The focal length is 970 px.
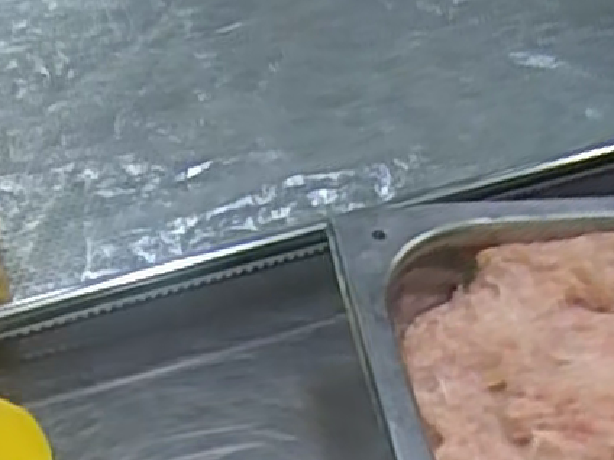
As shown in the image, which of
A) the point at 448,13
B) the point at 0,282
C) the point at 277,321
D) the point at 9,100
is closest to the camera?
the point at 0,282

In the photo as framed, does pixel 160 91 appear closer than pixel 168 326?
No

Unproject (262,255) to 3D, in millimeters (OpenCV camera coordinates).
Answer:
(-20, 11, 426)

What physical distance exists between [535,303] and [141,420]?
15.9 cm

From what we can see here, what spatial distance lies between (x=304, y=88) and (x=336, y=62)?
35 millimetres

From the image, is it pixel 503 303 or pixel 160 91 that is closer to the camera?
pixel 503 303

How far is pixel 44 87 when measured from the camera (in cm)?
56.7

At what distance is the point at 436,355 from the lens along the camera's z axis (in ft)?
1.13

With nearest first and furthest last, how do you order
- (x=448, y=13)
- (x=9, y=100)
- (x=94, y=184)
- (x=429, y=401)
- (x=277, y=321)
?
(x=429, y=401)
(x=277, y=321)
(x=94, y=184)
(x=9, y=100)
(x=448, y=13)

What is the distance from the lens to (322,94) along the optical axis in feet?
1.85

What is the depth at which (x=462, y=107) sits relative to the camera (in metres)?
0.55

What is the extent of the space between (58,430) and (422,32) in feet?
1.24

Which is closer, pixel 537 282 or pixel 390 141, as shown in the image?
pixel 537 282

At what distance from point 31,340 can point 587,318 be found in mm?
219

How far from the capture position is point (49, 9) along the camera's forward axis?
626mm

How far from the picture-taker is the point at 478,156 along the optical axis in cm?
51.0

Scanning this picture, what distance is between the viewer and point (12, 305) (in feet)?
1.28

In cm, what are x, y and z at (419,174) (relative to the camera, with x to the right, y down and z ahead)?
(5.7, -2.8, 49.3)

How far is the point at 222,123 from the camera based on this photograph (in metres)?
0.53

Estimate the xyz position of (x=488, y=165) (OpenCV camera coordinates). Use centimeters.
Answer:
(9.3, -3.3, 49.9)

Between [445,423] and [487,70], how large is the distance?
1.046 ft

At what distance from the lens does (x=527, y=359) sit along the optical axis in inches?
13.14

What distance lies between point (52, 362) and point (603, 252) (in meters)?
0.23
